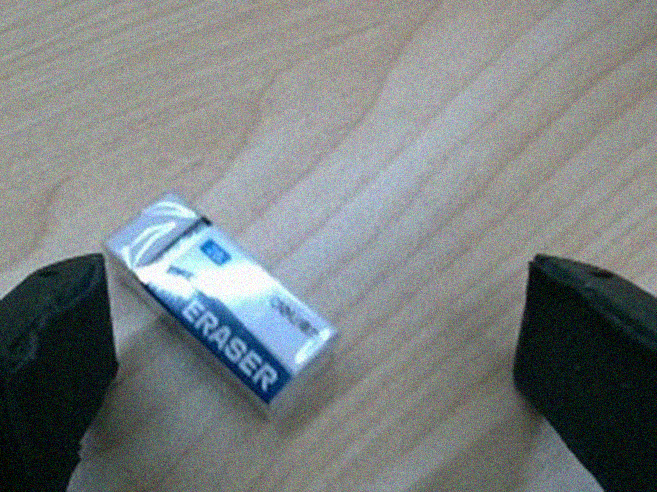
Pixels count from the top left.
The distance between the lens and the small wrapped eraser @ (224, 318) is 9 cm.
